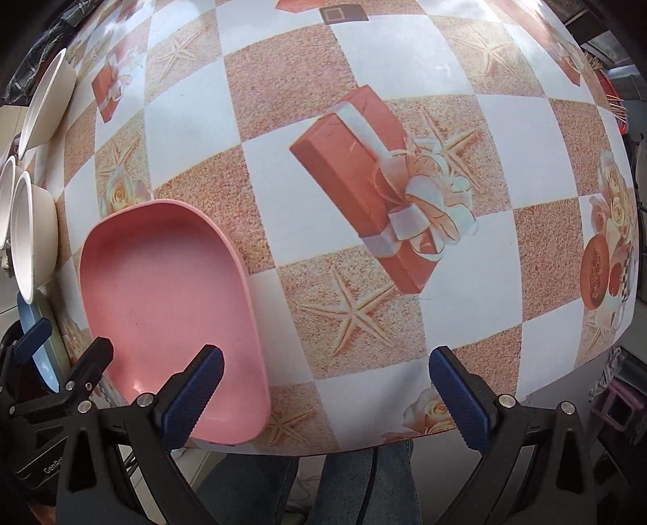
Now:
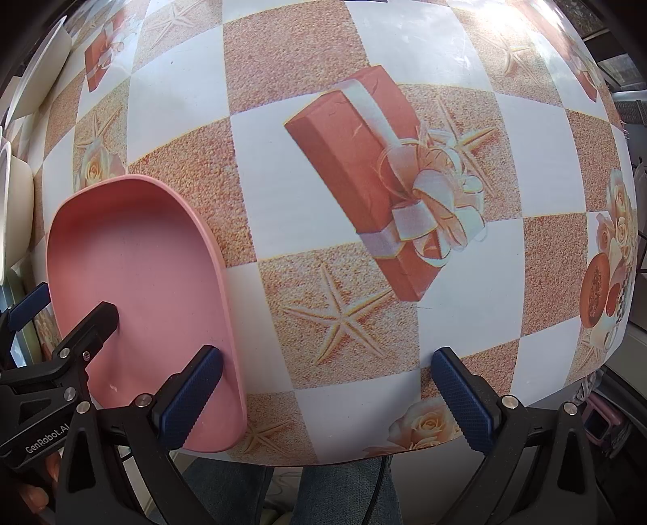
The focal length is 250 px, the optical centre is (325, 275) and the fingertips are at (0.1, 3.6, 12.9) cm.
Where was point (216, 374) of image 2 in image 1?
[218, 372]
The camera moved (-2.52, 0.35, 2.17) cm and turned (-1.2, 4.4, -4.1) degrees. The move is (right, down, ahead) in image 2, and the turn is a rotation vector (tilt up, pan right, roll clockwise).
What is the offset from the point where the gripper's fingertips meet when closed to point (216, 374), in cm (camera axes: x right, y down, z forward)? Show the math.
In image 1: (218, 372)
Lens distortion: too large to triangulate
Depth ≈ 10.9 cm
Right of the camera ≈ -5.4 cm
Down from the camera ≈ 4.9 cm
Offset = (right, down, depth) - fingertips = (-5.4, 4.9, 10.9) - (0.1, 3.6, 12.9) = (-5.5, 1.3, -2.0) cm
Would the fingertips close on that exact spot? no
